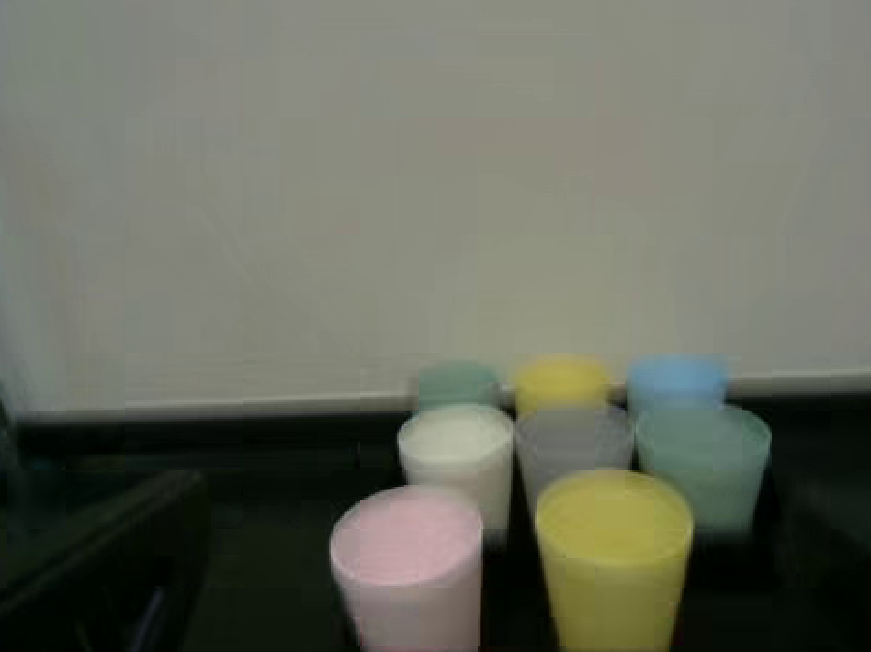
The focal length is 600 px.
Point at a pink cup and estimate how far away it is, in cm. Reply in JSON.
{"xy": [407, 539], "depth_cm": 33.9}
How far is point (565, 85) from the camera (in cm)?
50.6
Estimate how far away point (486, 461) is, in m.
0.386
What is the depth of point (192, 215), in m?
0.565
